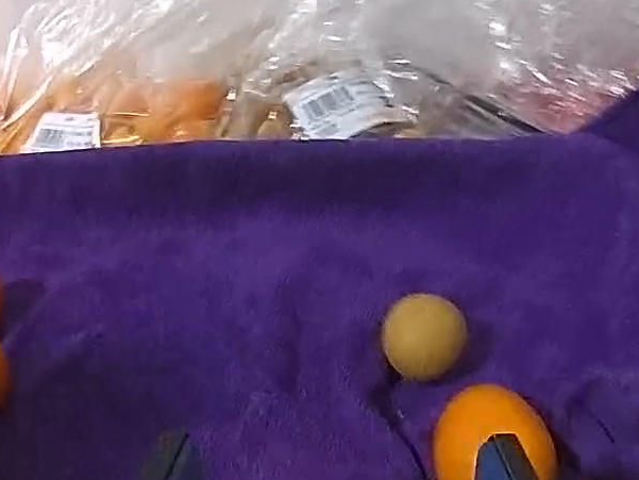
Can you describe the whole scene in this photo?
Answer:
A soft purple cloth covers most of the view, with a yellowish-tan ball-shaped item and a bright orange round item resting on it. More orange items are partly visible at the left edge, and dark gripper tips show at the bottom. Behind the cloth are clear plastic packages with white barcode labels.
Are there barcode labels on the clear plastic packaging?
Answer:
Yes, there are white barcode labels on the clear plastic packaging.
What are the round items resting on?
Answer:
The round items are resting on a purple cloth.
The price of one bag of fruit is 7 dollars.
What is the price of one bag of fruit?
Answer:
One bag of fruit costs 7 dollars.
